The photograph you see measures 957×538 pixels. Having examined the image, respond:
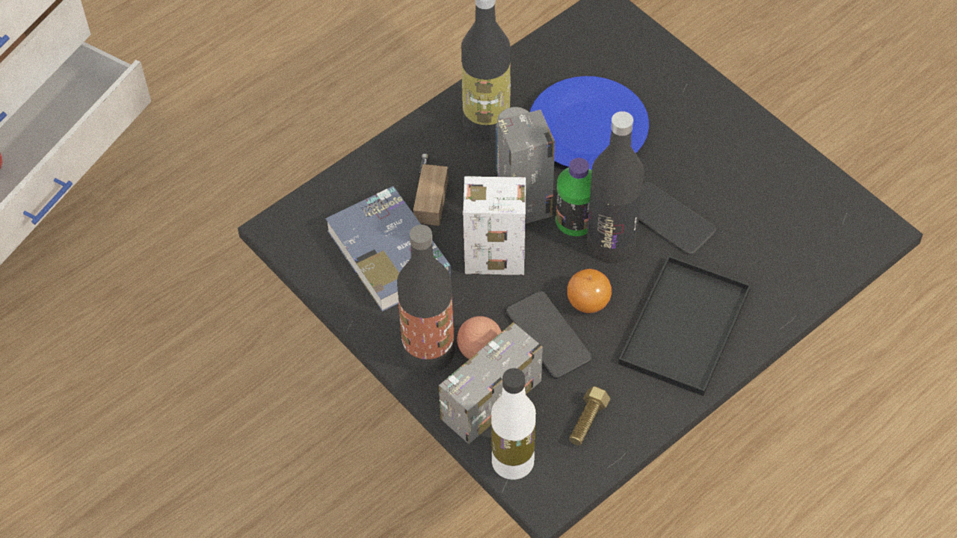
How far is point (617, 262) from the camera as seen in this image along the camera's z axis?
262.4 cm

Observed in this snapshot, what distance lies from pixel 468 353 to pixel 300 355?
828 mm

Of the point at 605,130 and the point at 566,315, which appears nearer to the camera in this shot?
the point at 566,315

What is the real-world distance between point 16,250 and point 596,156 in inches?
51.15

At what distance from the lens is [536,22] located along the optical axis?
12.218 feet

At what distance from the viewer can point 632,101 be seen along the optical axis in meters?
2.786

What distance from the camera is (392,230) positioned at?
262.2 cm

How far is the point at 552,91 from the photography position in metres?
2.798

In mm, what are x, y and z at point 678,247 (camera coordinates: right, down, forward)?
(309, -33, 2633)

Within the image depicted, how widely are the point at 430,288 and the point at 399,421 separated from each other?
0.859 metres

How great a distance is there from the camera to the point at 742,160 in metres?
2.734

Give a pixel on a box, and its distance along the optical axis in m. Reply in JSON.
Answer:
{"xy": [494, 225], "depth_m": 2.508}

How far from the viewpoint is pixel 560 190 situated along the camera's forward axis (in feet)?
8.476

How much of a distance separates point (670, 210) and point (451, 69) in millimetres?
1096

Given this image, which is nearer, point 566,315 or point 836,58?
point 566,315

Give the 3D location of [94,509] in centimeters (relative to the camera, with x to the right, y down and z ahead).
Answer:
(-69.1, 43.3, 307.3)

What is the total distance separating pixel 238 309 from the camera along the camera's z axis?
3.311 m

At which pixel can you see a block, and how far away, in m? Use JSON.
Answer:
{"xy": [431, 194], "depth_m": 2.660}

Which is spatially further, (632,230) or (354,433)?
(354,433)
